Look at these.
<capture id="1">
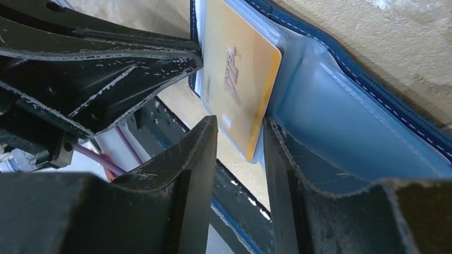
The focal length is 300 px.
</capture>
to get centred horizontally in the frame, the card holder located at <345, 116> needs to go left.
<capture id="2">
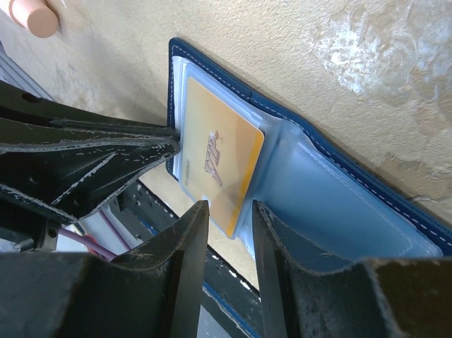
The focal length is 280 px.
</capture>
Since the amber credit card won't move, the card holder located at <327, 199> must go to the left in the image to meet it.
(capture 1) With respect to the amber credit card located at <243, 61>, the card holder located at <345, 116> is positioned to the right in the frame.
